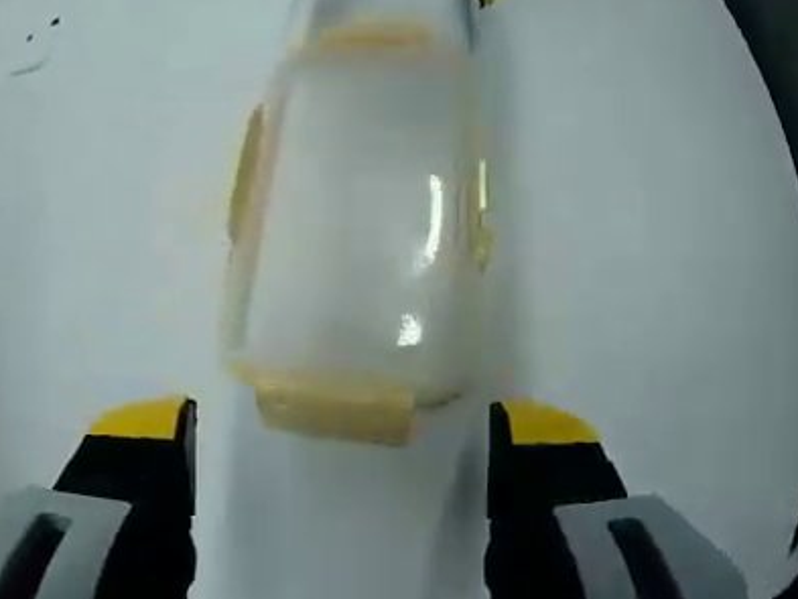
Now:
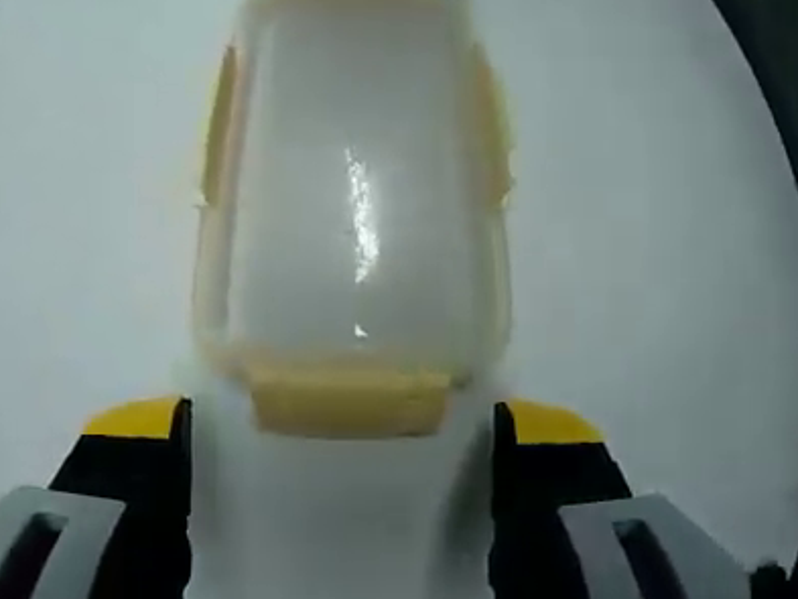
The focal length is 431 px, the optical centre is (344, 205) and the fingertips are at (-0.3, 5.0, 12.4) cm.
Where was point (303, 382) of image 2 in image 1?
[303, 394]
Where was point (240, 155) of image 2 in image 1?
[266, 197]
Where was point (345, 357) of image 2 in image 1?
[342, 375]
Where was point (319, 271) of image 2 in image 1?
[328, 298]
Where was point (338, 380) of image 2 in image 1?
[332, 393]
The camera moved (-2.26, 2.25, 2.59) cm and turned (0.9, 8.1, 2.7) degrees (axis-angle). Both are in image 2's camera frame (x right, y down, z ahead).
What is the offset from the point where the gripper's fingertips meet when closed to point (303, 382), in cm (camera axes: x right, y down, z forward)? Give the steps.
Same point in image 1: (303, 394)
Lens distortion: small
With the camera's turn undone = (303, 394) rotated by (-0.9, -8.1, -2.7) degrees = (249, 410)
Shift in x = 249 - 303 = -54 px
Pixels from centre = 249 - 344 = -95 px
Depth = (focal length · move right - pixels from centre · move ahead) / shift = (431 · (-2.26) - (-95) · 2.59) / (-54) = (-974.06 - (-246.05)) / (-54) = -728.01 / (-54) = 13.5 cm
Right of the camera ≈ -1.4 cm
Down from the camera ≈ 5.9 cm
From the fingertips = (right, down, depth) - fingertips = (-1.4, 5.9, 13.5) - (-0.3, 5.0, 12.4) = (-1.1, 0.9, 1.1) cm
Between the fingers? maybe
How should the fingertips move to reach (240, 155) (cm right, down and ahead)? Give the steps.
Same point in image 1: (266, 197)
Lens distortion: small
With the camera's turn undone = (266, 197) rotated by (-0.9, -8.1, -2.7) degrees = (201, 209)
Shift in y = 209 - 155 = 54 px
Pixels from centre = 209 - 205 = 4 px
Depth = (focal length · move down - pixels from centre · move ahead) / shift = (431 · 2.25 - 4 · 2.59) / 54 = (969.75 - 10.36) / 54 = 959.39 / 54 = 17.8 cm
Right of the camera = (x - centre x) · depth / focal length = (240 - 344) · 17.8 / 431 = -4.3 cm
Down from the camera = (y - centre y) · depth / focal length = (155 - 205) · 17.8 / 431 = -2.1 cm
From the fingertips = (right, down, depth) - fingertips = (-4.3, -2.1, 17.8) - (-0.3, 5.0, 12.4) = (-4.0, -7.1, 5.4) cm
Between the fingers? no
